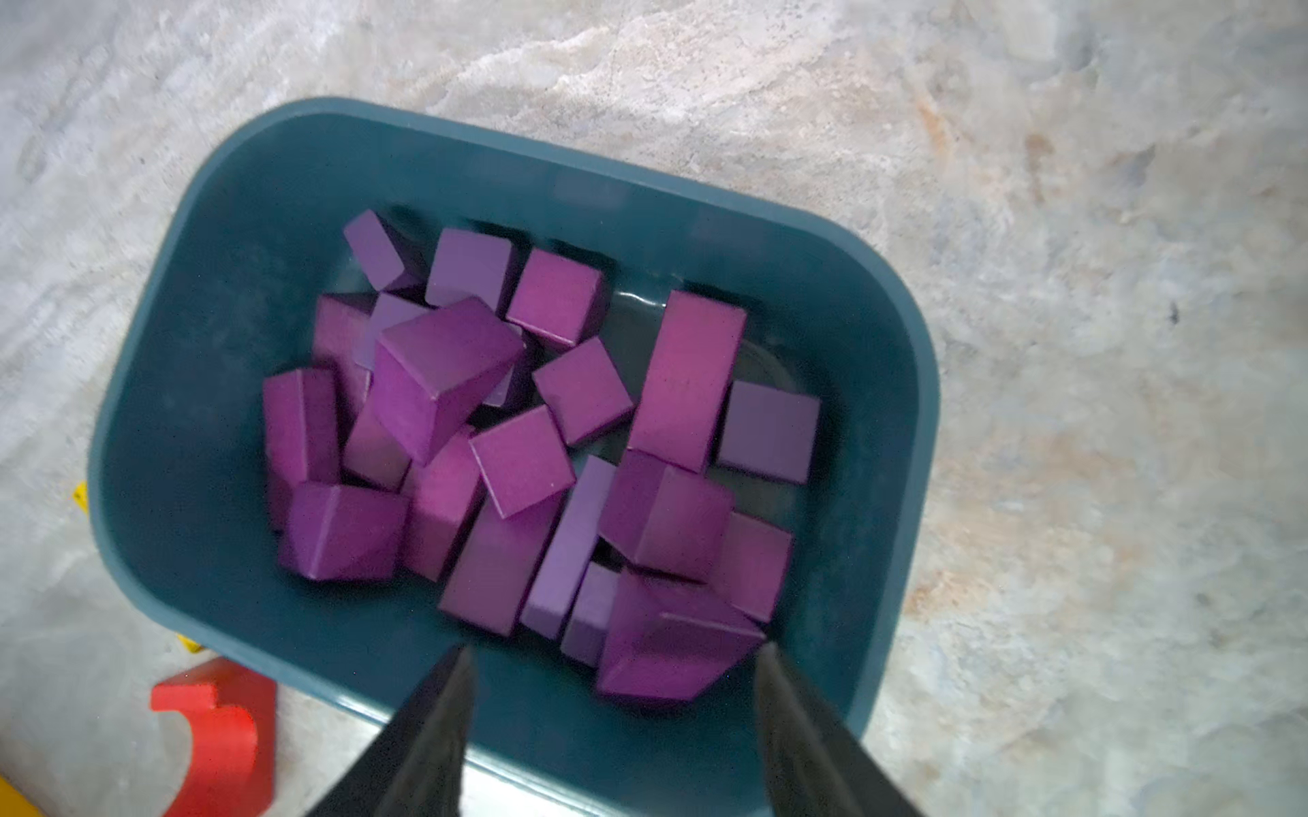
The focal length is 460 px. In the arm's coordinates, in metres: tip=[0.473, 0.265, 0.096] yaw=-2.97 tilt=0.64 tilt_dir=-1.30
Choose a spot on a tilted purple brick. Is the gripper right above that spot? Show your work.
Tilted purple brick: pixel (673, 636)
Spot straight below the gripper: (637, 620)
Gap right in the image: about 0.010 m
Gap up in the image: about -0.001 m
Image right, in the arm's axes = (cos(yaw), sin(yaw)) = (cos(-2.97), sin(-2.97)) = (-0.985, -0.171)
Image up, in the arm's axes = (-sin(yaw), cos(yaw)) = (0.171, -0.985)
Move = gap right * image right + gap up * image up = 0.010 * (-0.985, -0.171) + (-0.001) * (0.171, -0.985) = (-0.010, -0.001) m
Goal = tip + move = (0.473, 0.265) + (-0.010, -0.001) = (0.463, 0.264) m
Distance to move = sqrt((-0.010)^2 + (-0.001)^2) = 0.010 m
Lined up (within 0.02 m)? 0.010 < 0.02, so yes
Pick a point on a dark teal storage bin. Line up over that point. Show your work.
Dark teal storage bin: pixel (212, 353)
Spot straight below the gripper: (637, 620)
Gap right in the image: about -0.143 m
Gap up in the image: about 0.077 m
Image right, in the arm's axes = (cos(yaw), sin(yaw)) = (cos(-2.97), sin(-2.97)) = (-0.985, -0.171)
Image up, in the arm's axes = (-sin(yaw), cos(yaw)) = (0.171, -0.985)
Move = gap right * image right + gap up * image up = -0.143 * (-0.985, -0.171) + 0.077 * (0.171, -0.985) = (0.154, -0.051) m
Goal = tip + move = (0.473, 0.265) + (0.154, -0.051) = (0.627, 0.214) m
Distance to move = sqrt(0.154^2 + (-0.051)^2) = 0.162 m
Lined up already (within 0.02 m)? 0.162 >= 0.02, so no
